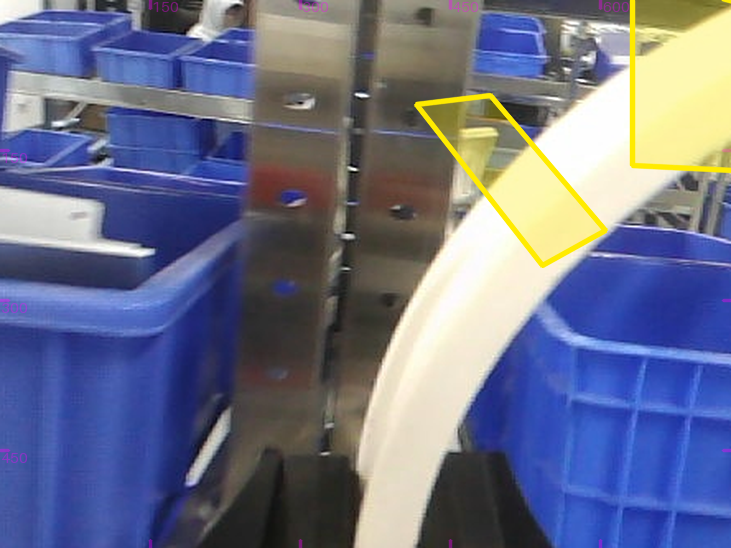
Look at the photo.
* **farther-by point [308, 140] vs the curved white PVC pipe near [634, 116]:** 308 mm
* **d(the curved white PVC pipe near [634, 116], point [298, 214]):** 323 mm
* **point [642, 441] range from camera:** 394 mm
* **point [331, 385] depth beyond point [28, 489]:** 69 mm
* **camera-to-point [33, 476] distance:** 369 mm
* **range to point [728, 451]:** 393 mm
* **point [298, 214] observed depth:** 406 mm
